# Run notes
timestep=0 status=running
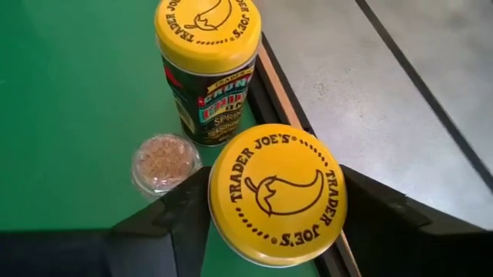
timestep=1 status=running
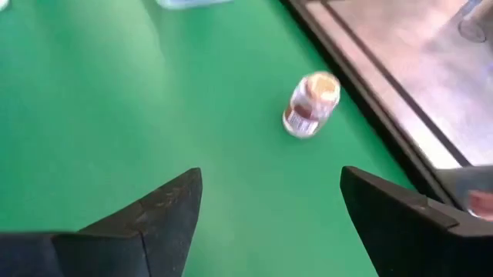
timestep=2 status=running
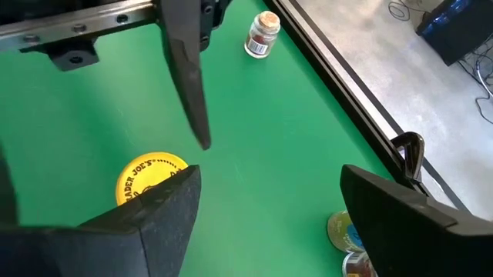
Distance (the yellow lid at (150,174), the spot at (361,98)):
171 centimetres.
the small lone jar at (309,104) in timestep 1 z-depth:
22 centimetres.
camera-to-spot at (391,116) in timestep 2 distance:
163 centimetres.
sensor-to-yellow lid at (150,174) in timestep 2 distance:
16 centimetres.
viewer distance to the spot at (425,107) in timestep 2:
177 centimetres.
